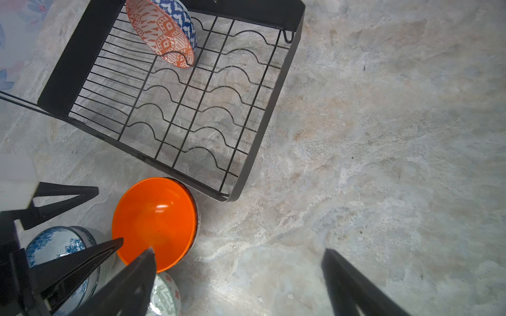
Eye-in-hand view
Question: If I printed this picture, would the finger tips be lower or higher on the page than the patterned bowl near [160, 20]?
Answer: lower

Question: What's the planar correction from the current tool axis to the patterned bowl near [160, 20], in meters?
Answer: 0.136 to the left and 0.152 up

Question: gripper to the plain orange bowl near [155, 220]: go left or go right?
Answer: left

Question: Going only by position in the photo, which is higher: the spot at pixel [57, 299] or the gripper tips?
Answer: the gripper tips

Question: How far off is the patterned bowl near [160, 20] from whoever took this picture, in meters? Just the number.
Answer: 0.317

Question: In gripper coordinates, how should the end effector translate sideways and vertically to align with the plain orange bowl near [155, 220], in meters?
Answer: 0.124 to the left and 0.111 down

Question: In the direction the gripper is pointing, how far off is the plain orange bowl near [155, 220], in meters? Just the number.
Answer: 0.139

